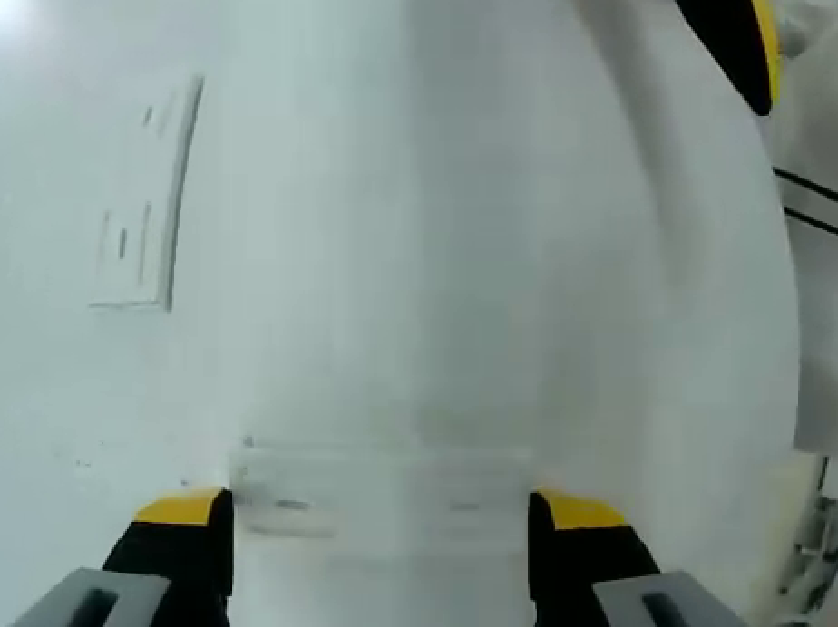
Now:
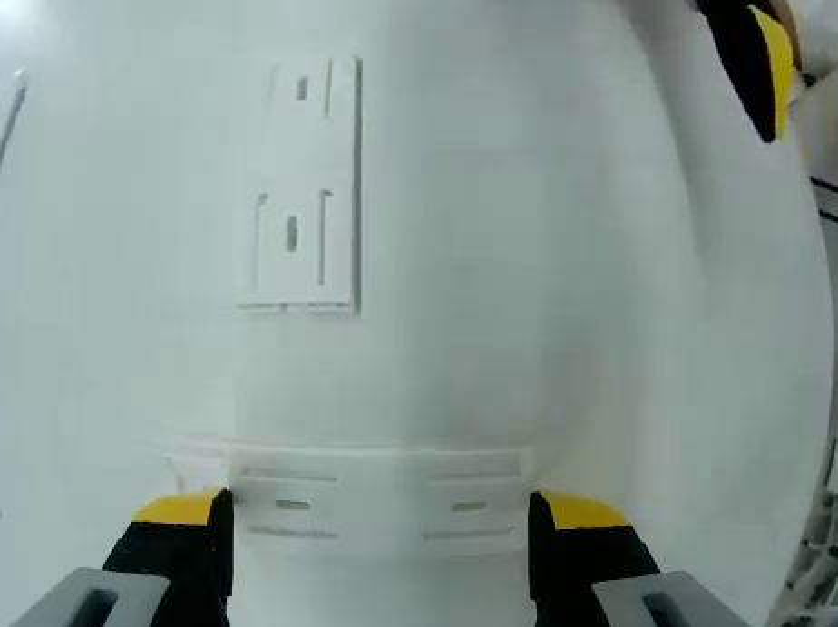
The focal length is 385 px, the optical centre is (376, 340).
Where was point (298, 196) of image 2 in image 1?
[135, 212]
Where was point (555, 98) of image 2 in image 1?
[388, 83]
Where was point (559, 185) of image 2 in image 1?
[371, 172]
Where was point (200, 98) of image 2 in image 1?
[86, 131]
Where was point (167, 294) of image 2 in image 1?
[51, 298]
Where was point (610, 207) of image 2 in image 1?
[436, 189]
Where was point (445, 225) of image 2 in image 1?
[244, 226]
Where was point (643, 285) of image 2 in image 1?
[476, 272]
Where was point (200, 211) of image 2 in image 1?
[74, 229]
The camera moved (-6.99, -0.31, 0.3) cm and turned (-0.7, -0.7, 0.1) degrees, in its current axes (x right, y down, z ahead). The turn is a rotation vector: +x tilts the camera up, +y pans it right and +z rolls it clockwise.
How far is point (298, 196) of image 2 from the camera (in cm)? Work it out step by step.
Same point in image 1: (135, 212)
Lens distortion: too large to triangulate
Depth by eye ≈ 12.7 cm
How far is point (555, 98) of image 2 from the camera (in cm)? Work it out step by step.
Same point in image 1: (388, 83)
Lens distortion: too large to triangulate
Depth by eye ≈ 12.6 cm
